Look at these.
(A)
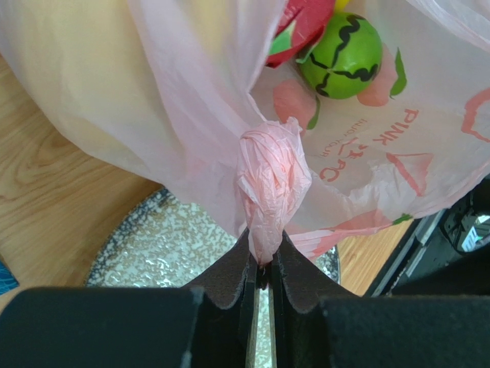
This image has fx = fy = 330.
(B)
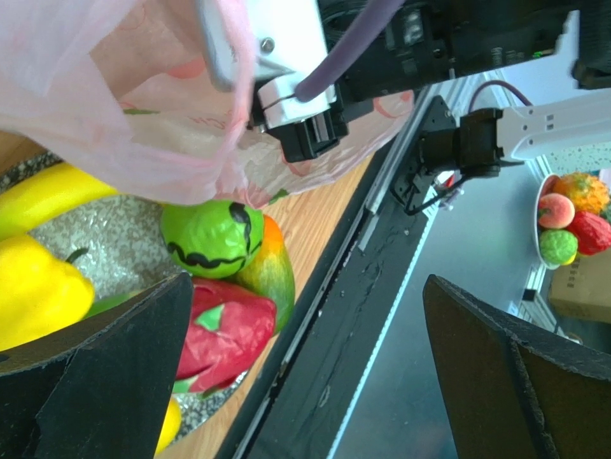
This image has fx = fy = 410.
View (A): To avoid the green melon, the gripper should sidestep left.
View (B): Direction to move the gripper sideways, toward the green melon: left.
